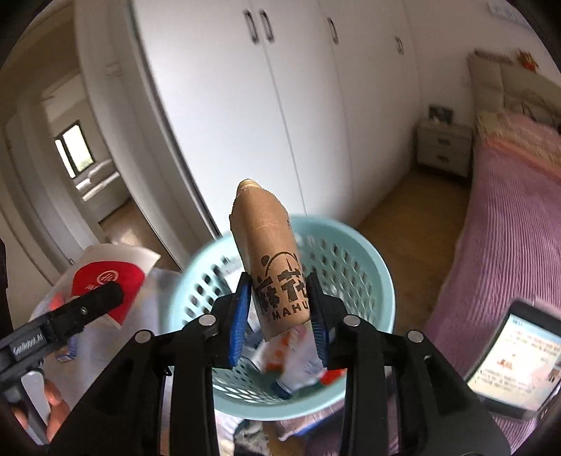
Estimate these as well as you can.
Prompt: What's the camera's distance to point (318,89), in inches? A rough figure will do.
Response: Looks like 27 in.

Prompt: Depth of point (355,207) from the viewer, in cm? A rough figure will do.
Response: I'd say 114 cm.

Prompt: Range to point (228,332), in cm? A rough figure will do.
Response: Maybe 7 cm.

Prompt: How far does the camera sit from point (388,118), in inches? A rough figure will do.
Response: About 43 in.

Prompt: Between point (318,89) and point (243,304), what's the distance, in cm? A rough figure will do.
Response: That's roughly 83 cm.

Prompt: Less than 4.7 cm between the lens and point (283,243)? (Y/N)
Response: N

